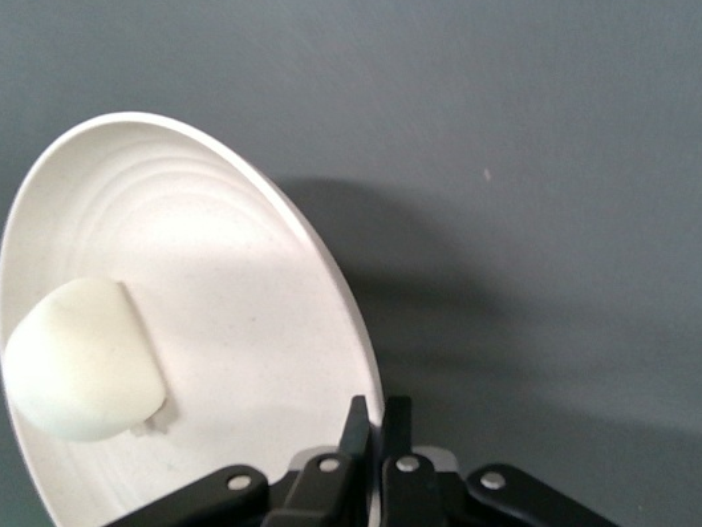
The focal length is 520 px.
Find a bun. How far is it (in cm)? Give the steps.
Location: (78, 360)
Edges: (46, 296), (110, 437)
Size in pixels = sqrt((110 - 46)**2 + (437 - 296)**2) = 155 px
True size ~ 6.3 cm
Depth = focal length * true size / size in pixels = 520 * 6.3 / 155 = 21.1 cm
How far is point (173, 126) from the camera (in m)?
0.170
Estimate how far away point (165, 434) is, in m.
0.221
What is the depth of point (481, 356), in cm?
22.3
